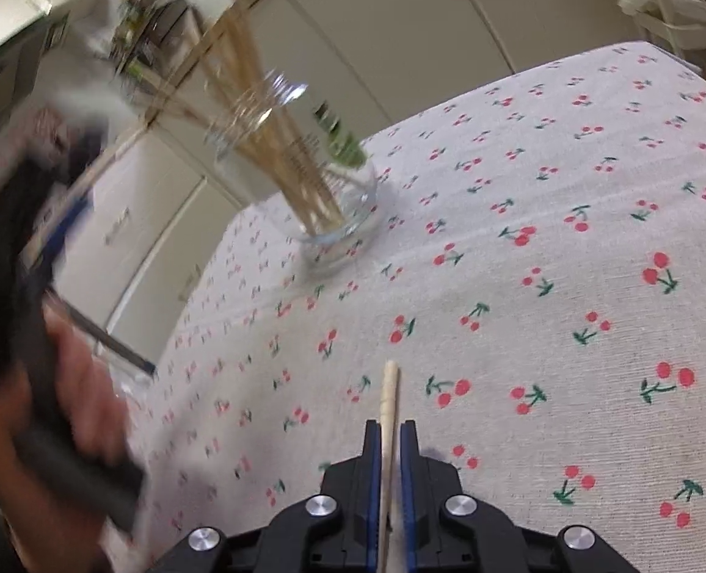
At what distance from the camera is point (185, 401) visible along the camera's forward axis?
266 mm

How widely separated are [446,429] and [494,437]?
0.063 feet

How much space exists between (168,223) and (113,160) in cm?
32.9

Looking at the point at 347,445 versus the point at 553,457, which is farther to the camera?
the point at 347,445

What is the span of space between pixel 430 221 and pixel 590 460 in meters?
0.156

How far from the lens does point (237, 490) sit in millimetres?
169

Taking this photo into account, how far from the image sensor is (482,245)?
0.561 feet

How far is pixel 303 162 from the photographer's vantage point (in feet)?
0.732

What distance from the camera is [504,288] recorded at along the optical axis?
0.480 feet

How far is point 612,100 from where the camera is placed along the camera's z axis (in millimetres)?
175

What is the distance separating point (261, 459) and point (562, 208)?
0.629 ft

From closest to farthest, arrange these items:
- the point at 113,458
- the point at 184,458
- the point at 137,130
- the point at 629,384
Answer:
the point at 629,384
the point at 113,458
the point at 184,458
the point at 137,130

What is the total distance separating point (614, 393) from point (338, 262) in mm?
185

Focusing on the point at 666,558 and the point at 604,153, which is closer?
the point at 666,558

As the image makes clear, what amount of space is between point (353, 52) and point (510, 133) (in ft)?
2.741

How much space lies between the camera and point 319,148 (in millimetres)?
222

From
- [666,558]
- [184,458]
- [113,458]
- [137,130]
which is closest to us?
[666,558]

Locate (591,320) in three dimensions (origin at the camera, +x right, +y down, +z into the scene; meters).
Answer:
(0.082, 0.010, 0.111)

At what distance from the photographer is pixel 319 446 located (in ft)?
0.509

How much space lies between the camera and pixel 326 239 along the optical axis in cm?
26.7

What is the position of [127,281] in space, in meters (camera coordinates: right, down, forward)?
(-0.753, -0.045, 1.093)

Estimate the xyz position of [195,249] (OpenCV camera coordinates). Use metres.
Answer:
(-0.585, -0.152, 1.313)

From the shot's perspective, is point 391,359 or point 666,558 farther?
point 391,359
